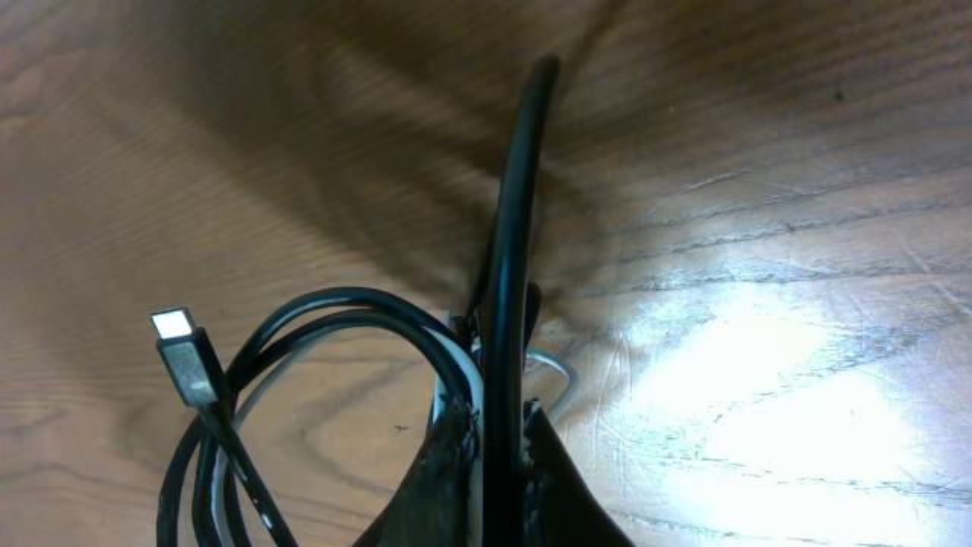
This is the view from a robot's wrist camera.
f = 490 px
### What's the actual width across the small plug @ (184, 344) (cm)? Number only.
1.1

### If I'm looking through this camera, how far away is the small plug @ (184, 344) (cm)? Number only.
11.0

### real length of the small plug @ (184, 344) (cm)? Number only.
2.4

